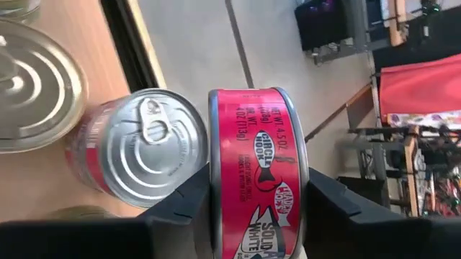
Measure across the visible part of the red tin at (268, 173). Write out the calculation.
Actual size ~ 3.3 cm
Edges: (210, 175), (306, 172)
Size in the image = sqrt((306 - 210)**2 + (175 - 172)**2) = 96 px
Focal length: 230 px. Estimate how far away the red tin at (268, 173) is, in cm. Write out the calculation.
Depth = focal length * actual size / size in the image = 230 * 3.3 / 96 = 7.9 cm
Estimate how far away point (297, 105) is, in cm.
242.2
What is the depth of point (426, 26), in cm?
226.6
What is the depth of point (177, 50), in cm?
140.1
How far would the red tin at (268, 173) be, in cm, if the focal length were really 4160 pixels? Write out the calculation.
Depth = focal length * actual size / size in the image = 4160 * 3.3 / 96 = 143.0 cm
